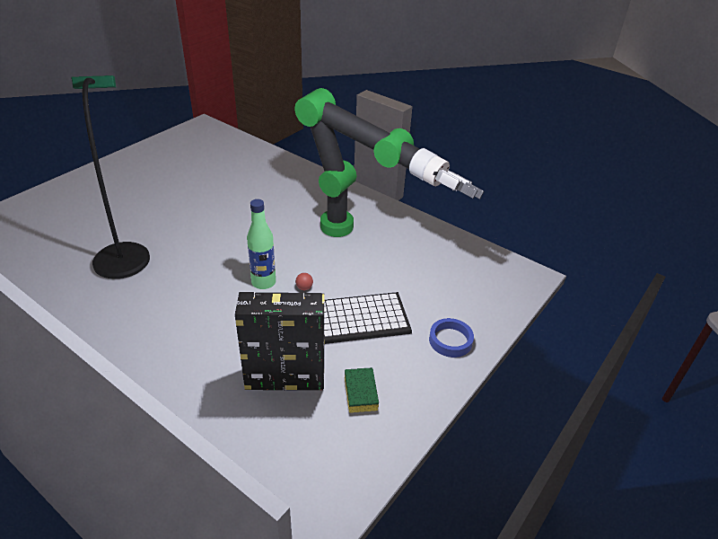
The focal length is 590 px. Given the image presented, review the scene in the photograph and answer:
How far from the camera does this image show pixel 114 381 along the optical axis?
0.774 metres

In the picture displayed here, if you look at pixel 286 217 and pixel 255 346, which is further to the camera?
pixel 286 217

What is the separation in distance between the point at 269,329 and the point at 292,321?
0.155 ft

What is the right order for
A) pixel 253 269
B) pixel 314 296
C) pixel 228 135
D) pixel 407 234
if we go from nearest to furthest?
pixel 314 296, pixel 253 269, pixel 407 234, pixel 228 135

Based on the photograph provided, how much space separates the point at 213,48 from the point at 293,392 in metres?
1.460

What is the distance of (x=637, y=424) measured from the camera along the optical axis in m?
2.278

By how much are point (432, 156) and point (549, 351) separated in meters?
1.479

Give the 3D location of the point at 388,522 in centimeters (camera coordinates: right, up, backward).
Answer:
(9.5, -82.7, -194.5)

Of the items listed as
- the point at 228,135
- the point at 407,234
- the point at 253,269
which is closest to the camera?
the point at 253,269

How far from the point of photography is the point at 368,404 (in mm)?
1164

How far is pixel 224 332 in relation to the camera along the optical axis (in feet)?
4.352

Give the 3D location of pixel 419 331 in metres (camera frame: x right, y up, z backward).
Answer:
(0.138, -0.140, -1.354)

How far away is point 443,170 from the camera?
1356 millimetres

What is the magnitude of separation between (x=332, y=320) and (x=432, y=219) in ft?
1.660

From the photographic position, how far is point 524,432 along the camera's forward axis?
7.318ft

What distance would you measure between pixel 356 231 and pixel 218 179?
1.596ft

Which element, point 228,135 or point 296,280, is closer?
point 296,280

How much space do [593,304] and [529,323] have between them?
156.0 centimetres

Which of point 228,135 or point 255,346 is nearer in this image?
point 255,346

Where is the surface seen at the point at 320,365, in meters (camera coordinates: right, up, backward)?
(-0.075, -0.187, -1.163)

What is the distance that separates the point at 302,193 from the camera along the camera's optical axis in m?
1.766

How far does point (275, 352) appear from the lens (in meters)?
1.137

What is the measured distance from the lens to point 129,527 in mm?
1235
